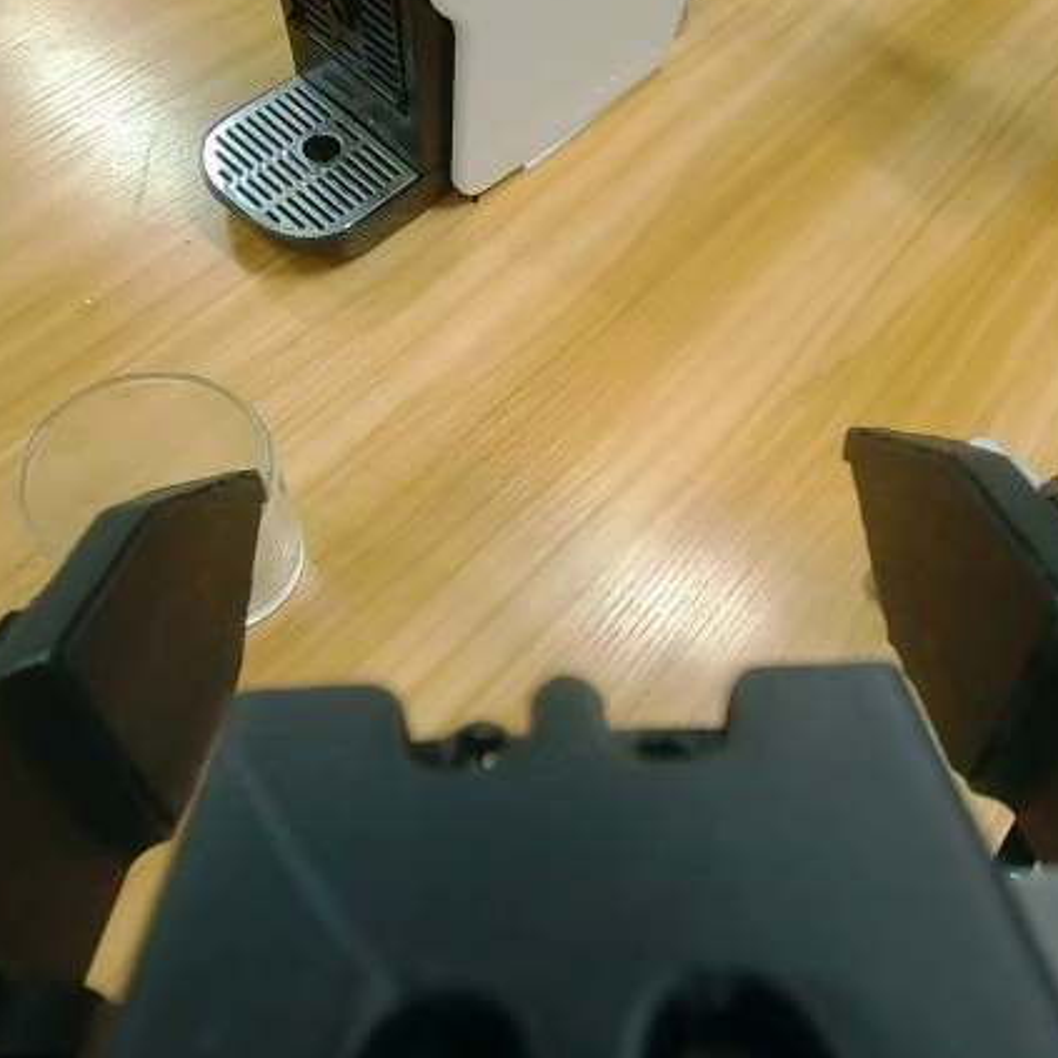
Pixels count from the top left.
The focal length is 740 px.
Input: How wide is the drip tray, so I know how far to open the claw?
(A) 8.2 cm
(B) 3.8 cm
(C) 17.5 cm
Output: (A)
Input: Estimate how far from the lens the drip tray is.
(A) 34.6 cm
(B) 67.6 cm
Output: (A)
